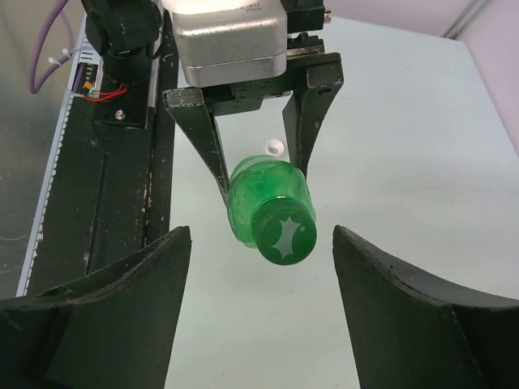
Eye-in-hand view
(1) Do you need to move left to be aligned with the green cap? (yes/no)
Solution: no
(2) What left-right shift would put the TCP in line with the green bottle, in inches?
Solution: 0.2 inches to the right
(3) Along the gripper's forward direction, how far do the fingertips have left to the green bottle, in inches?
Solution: about 0.3 inches
